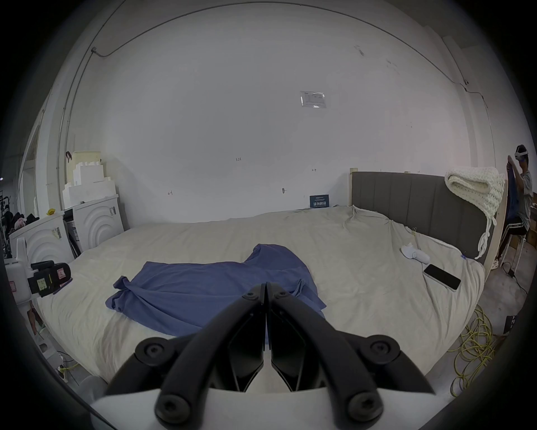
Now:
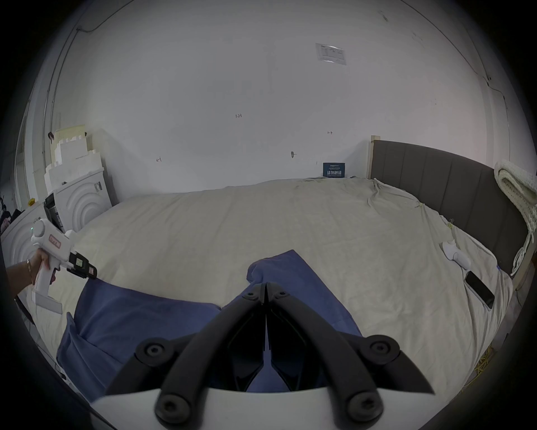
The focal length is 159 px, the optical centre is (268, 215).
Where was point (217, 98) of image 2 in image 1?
[220, 144]
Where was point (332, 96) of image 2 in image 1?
[314, 138]
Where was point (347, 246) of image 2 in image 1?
[319, 255]
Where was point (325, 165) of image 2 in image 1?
[311, 197]
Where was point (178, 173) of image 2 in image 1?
[187, 206]
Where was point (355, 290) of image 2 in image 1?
[321, 280]
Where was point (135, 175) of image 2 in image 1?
[147, 205]
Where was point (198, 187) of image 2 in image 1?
[204, 218]
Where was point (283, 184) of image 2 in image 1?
[276, 216]
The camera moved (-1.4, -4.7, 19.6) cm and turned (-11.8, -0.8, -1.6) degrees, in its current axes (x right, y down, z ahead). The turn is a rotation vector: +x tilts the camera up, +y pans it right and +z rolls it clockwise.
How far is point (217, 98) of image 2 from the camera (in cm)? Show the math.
In image 1: (220, 144)
Lens distortion: too large to triangulate
Depth by eye ≈ 82.0 cm
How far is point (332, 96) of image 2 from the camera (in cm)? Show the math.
In image 1: (314, 138)
Lens distortion: too large to triangulate
Depth by eye ≈ 82.9 cm
